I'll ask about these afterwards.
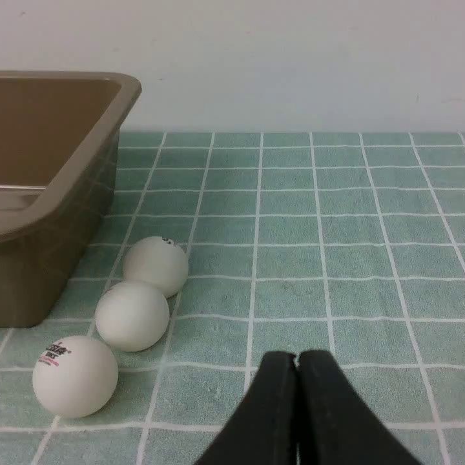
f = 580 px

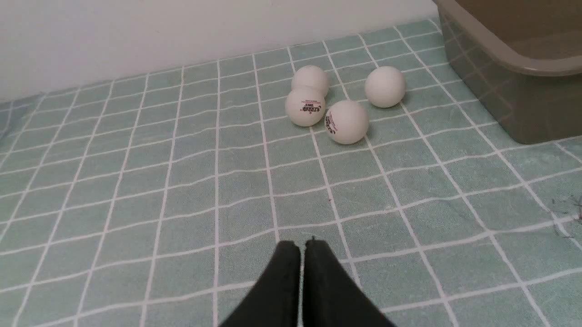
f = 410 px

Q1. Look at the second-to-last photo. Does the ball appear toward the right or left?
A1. left

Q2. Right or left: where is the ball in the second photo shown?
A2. right

